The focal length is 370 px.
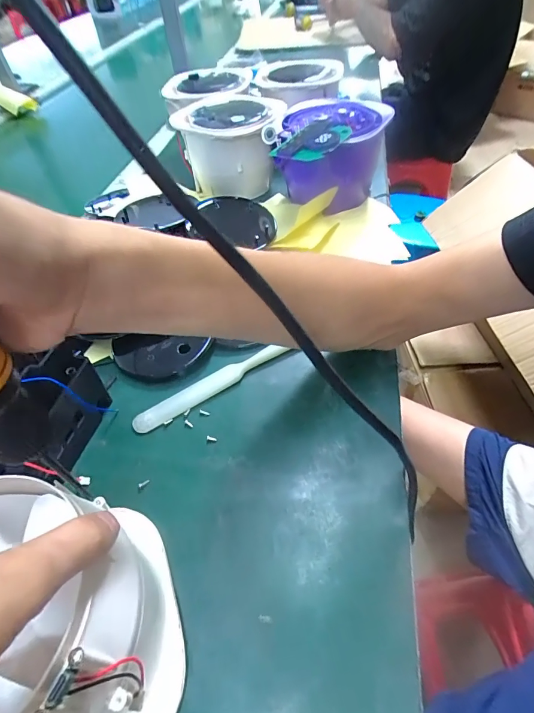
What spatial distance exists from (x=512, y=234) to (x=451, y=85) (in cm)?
117.2

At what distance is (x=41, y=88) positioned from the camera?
90.8cm

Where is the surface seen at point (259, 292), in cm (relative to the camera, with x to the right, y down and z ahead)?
(-0.3, -2.8, 16.2)

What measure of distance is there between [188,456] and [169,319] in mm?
144

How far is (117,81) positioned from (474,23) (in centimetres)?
122.5

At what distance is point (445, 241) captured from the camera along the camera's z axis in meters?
0.77

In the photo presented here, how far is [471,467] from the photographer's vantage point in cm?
57.1

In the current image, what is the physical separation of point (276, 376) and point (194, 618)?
0.616 ft

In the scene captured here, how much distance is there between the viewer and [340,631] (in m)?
0.22

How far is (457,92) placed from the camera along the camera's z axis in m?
1.11

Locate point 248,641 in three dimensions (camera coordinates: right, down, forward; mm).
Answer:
(-11, 165, 217)

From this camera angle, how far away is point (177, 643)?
0.685ft

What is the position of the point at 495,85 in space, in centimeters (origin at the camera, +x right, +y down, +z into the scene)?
(70.1, -82.7, 114.4)

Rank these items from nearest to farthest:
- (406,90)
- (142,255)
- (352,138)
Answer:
(142,255), (352,138), (406,90)

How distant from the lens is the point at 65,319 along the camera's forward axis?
0.15m

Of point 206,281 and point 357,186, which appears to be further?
point 357,186

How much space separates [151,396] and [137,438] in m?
0.04

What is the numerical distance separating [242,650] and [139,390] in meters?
0.21

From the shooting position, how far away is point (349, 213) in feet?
1.64

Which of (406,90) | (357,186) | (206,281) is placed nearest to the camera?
(206,281)

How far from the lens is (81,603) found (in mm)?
149

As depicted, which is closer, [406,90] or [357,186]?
[357,186]

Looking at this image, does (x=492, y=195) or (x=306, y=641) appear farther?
(x=492, y=195)
